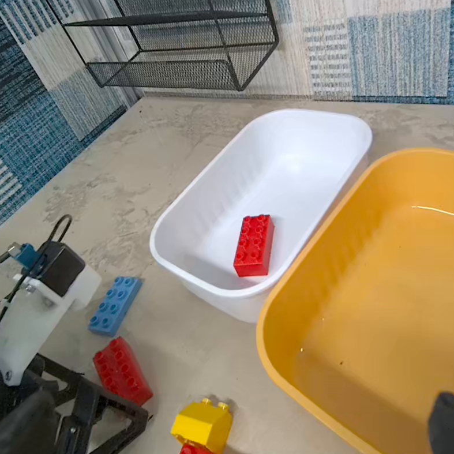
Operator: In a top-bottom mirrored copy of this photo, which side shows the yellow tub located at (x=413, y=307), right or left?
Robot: right
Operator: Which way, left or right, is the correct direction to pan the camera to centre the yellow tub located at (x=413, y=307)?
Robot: right
